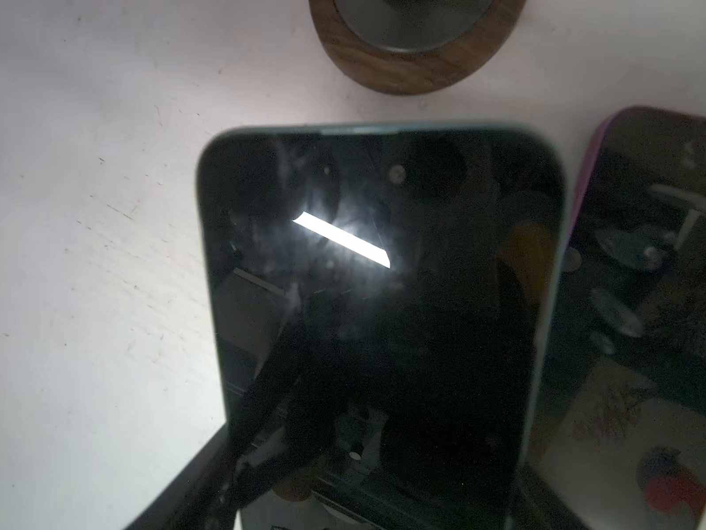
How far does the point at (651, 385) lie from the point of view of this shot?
10.7 centimetres
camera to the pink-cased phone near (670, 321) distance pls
10.4 centimetres
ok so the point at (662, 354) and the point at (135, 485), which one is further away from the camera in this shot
the point at (135, 485)
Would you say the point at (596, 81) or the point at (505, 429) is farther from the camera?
the point at (596, 81)
